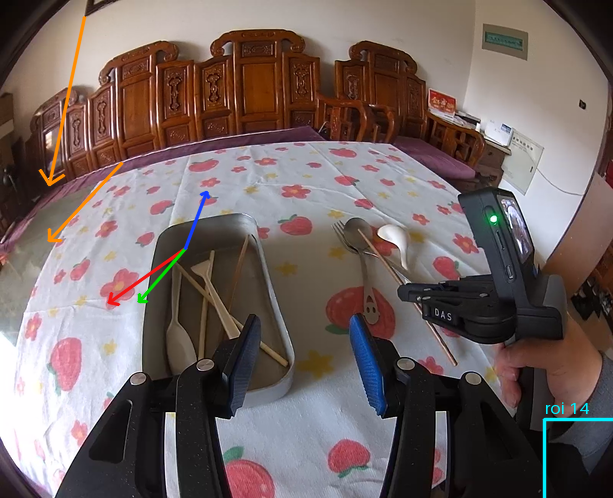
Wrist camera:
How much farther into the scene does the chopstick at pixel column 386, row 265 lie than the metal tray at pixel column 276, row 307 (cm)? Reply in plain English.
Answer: Roughly 10.8 cm.
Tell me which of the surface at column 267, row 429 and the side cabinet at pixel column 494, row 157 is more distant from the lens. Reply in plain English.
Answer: It would be the side cabinet at pixel column 494, row 157.
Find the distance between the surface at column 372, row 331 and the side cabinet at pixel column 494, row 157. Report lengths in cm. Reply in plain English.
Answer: 174.8 cm
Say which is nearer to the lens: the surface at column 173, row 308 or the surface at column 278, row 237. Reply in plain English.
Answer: The surface at column 173, row 308 is in front.
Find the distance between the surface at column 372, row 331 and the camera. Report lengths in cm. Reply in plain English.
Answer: Looks like 23.5 cm.
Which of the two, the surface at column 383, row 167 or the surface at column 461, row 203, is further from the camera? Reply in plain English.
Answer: The farther one is the surface at column 383, row 167.
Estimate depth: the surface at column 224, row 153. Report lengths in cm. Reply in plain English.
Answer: Maybe 58.8 cm.
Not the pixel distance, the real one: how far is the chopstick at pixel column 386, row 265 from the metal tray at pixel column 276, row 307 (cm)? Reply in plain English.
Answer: Straight line: 17.4 cm.
